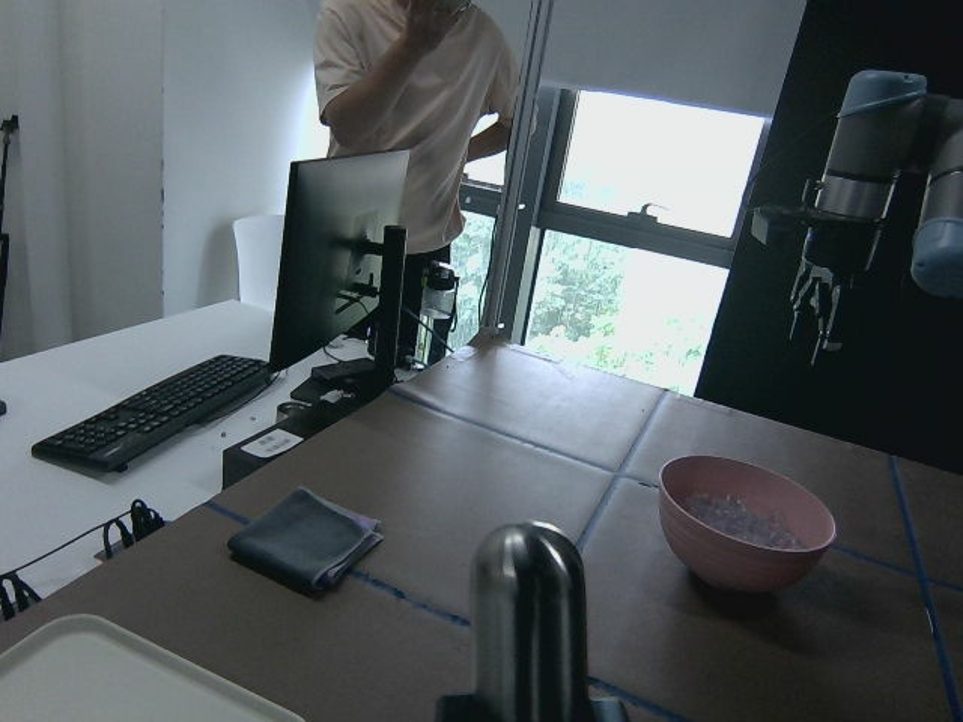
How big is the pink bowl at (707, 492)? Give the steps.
True size ≈ 19.4 cm
Edges: (660, 512), (830, 541)
Apparent size = √((830 − 660)² + (541 − 512)²) = 172 px
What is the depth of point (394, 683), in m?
0.607
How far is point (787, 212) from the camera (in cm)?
78.1
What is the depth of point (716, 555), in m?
0.739
